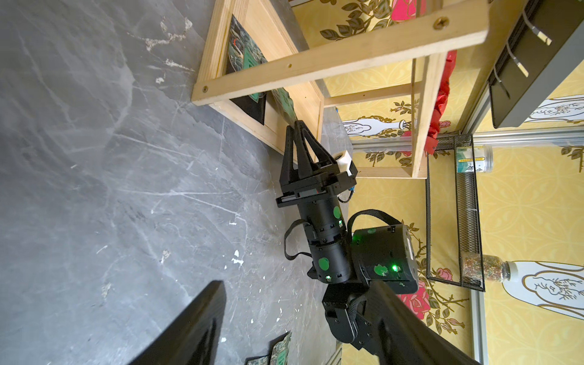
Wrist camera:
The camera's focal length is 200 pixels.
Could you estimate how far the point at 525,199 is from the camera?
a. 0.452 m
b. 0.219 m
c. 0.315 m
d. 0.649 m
d.
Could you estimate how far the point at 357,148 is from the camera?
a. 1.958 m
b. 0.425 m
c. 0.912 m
c.
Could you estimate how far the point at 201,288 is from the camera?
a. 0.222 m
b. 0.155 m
a.
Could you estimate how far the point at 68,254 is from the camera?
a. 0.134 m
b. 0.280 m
a.
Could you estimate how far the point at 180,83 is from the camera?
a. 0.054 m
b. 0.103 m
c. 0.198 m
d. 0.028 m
c.
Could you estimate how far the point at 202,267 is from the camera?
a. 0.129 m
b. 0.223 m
b.
